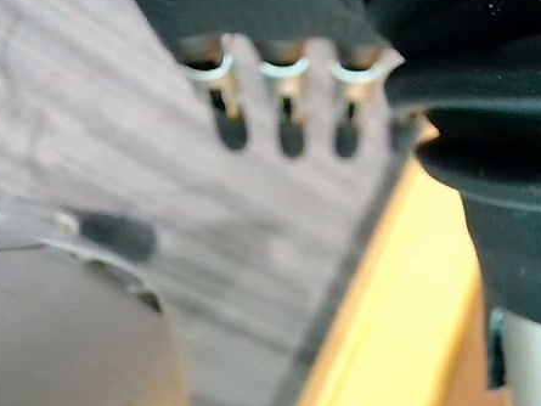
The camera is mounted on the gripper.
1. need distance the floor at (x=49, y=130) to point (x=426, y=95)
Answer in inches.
23.1 inches.
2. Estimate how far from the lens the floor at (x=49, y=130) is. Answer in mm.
545 millimetres.
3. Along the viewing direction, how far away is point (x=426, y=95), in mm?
65 millimetres.
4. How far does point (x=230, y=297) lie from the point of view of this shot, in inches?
23.4 inches.
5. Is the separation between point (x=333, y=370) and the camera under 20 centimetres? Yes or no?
No.
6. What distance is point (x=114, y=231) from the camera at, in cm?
55.3 centimetres.
